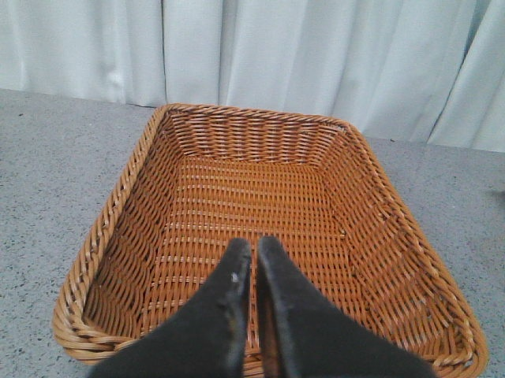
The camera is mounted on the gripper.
> Find the left/right offset of the brown basket near (213, 175) relative to the tips of the gripper.
A: right: 4.0 centimeters
B: left: 4.0 centimeters
B
> How far in front of the end effector tip, along its axis, is the brown basket near (213, 175)?
A: 31.7 centimeters
B: 52.0 centimeters
A
